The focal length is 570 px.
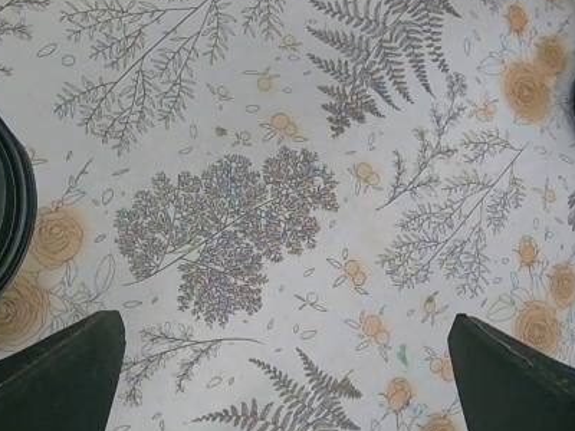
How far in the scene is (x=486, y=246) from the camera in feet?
1.23

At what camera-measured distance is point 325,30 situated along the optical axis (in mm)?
361

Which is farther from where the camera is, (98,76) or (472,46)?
(472,46)

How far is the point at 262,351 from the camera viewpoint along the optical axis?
0.31 meters

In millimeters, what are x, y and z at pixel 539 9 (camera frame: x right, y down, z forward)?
(190, -155, 433)

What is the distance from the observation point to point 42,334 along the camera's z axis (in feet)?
0.89

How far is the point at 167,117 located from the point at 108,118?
1.22 inches

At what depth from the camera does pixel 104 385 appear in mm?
135

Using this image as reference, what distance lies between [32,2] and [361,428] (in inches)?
11.52

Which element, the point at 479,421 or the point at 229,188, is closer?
the point at 479,421

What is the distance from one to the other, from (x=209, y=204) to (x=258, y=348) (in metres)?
0.08

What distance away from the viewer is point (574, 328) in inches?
15.28

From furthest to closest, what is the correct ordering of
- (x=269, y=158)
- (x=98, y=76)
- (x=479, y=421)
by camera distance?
1. (x=269, y=158)
2. (x=98, y=76)
3. (x=479, y=421)

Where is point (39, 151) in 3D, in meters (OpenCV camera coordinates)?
(-0.125, -0.032, 0.286)

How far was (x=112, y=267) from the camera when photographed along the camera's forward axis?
28.8 centimetres

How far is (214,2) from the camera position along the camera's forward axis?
1.107ft

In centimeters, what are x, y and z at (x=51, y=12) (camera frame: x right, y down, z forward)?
(-12.4, -10.6, 30.3)

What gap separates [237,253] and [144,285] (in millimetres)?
53

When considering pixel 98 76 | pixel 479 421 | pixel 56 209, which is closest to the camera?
pixel 479 421

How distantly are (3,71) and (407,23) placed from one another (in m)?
0.25

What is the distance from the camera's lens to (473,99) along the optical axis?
39.4 centimetres

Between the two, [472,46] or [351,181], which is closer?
[351,181]

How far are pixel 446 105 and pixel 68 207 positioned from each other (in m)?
0.25
